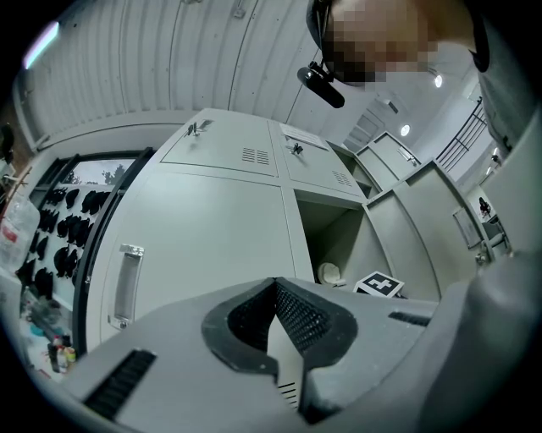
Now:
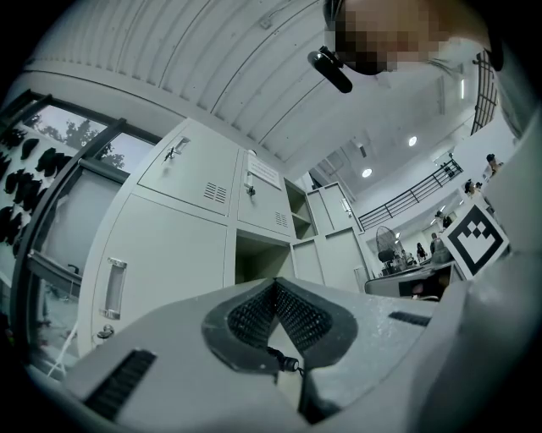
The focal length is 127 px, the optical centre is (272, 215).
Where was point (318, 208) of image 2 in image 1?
[374, 166]
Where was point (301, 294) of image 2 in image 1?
on the gripper
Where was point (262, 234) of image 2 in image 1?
[327, 194]
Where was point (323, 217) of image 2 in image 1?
[384, 174]
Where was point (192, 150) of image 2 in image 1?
[217, 127]
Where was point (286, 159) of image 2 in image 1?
[319, 132]
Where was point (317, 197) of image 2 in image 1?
[369, 154]
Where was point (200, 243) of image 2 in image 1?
[249, 209]
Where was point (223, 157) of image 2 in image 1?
[253, 128]
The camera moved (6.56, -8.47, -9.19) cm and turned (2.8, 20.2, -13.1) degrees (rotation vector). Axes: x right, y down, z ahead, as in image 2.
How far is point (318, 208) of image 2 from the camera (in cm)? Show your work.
In image 1: (374, 166)
Lens distortion: too large to triangulate
Estimated depth: about 85.3 cm
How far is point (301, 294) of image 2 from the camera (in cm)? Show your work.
In image 1: it moves with the camera, so can't triangulate
Estimated depth: about 7.6 cm
